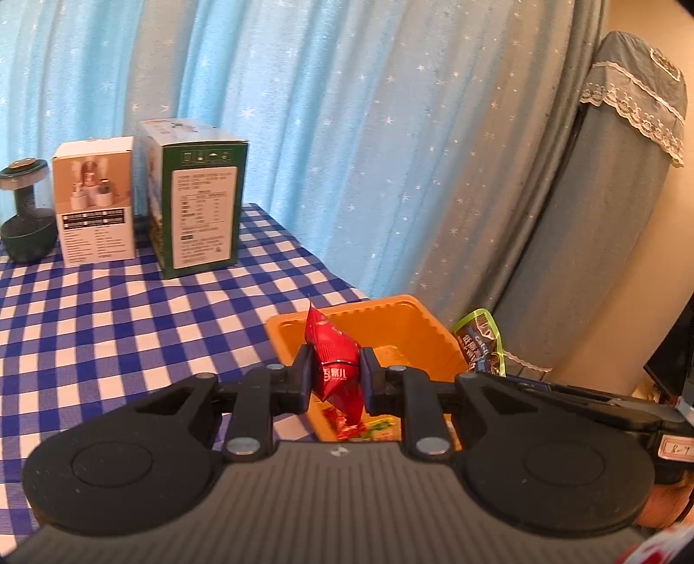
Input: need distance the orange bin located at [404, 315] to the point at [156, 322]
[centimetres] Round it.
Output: About 33 cm, straight-line.
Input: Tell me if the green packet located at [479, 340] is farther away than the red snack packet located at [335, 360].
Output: Yes
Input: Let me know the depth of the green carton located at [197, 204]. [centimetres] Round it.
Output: Around 42 cm.
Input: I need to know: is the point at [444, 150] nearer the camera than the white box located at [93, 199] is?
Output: No
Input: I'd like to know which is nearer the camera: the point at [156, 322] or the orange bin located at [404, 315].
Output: The point at [156, 322] is closer to the camera.
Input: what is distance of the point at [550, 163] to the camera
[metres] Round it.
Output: Roughly 0.95 m.
